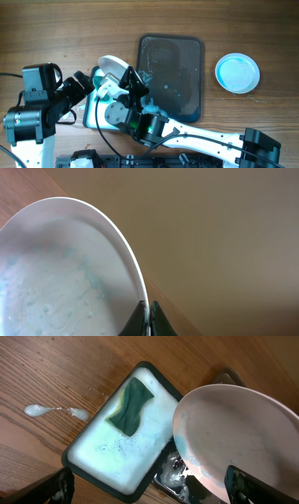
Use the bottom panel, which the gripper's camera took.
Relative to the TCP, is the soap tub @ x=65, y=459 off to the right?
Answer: no
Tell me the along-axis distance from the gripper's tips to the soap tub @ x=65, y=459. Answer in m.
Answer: About 0.166m, forward only.
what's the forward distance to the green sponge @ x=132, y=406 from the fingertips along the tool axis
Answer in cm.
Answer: 25.0cm along the approach axis.
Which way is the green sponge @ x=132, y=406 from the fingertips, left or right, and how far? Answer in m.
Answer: Just about 0.040m to the left.
